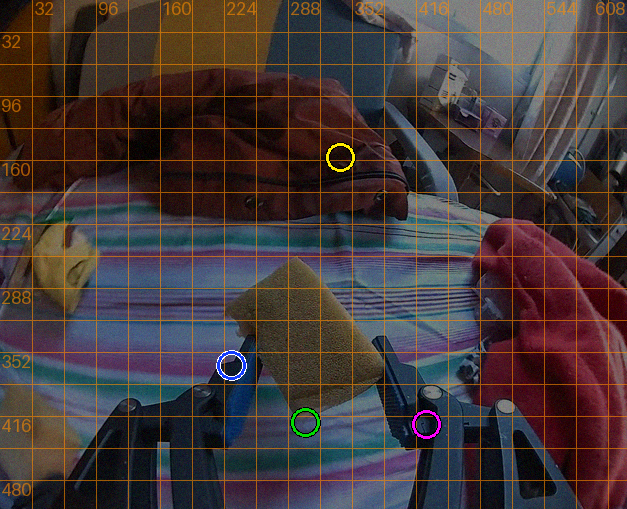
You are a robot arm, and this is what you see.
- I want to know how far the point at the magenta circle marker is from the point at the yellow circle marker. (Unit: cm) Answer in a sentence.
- A string stretched from the point at the magenta circle marker to the point at the yellow circle marker would measure 25.7 cm.
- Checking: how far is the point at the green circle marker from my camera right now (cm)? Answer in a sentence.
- The depth of the point at the green circle marker is 13.8 cm.
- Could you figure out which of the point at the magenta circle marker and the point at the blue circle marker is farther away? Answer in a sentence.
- Of the point at the magenta circle marker and the point at the blue circle marker, the camera is farther from the point at the blue circle marker.
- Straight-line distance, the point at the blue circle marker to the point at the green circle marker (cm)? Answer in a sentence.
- Going straight from the point at the blue circle marker to the point at the green circle marker covers 8.4 cm.
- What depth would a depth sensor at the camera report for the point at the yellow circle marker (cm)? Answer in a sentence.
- The camera is separated from the point at the yellow circle marker by 26.5 cm.
